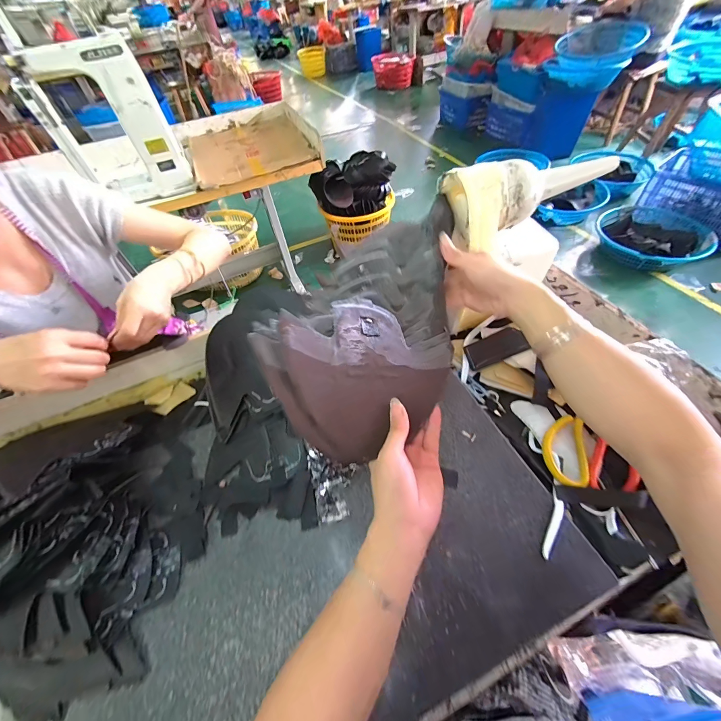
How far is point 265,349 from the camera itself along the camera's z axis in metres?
0.309

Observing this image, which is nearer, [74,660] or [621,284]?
[74,660]

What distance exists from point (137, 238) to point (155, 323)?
0.242 m

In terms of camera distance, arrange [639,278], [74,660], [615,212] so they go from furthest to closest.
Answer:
[615,212] → [639,278] → [74,660]

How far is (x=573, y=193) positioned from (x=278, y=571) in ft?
7.965

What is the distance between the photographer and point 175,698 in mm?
313

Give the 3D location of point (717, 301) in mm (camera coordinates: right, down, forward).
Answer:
(1552, -257, 1384)

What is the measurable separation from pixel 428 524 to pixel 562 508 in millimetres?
207

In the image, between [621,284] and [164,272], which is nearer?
[164,272]

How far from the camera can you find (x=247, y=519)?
1.339 ft

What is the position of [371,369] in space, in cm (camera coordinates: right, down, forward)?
(1.2, 1.0, 34.3)

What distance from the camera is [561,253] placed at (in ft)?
5.957

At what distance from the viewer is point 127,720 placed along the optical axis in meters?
0.307

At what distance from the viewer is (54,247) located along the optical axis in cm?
51.0

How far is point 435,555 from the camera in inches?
14.63

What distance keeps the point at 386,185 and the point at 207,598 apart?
6.161 ft

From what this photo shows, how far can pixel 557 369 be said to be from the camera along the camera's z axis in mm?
344

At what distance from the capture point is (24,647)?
32.1 centimetres

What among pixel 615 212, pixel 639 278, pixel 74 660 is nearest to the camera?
pixel 74 660

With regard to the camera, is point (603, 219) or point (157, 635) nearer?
point (157, 635)

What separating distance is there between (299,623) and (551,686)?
0.303 metres

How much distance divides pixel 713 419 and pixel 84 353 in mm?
796

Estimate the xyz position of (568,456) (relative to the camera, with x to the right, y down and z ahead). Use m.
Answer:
(0.278, 0.128, 0.425)
